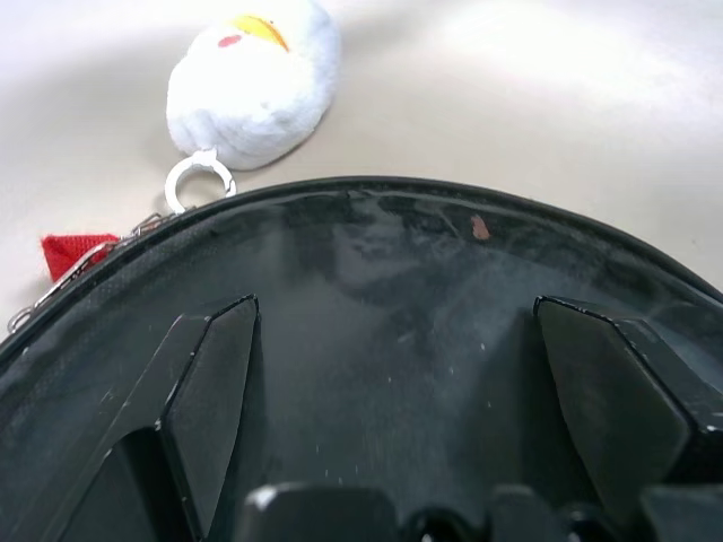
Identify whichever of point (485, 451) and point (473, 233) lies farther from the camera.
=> Probably point (473, 233).
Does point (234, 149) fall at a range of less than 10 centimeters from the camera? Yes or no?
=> No.
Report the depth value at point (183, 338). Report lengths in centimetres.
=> I'd estimate 7.5 centimeters.
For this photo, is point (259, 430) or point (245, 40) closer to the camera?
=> Point (259, 430).
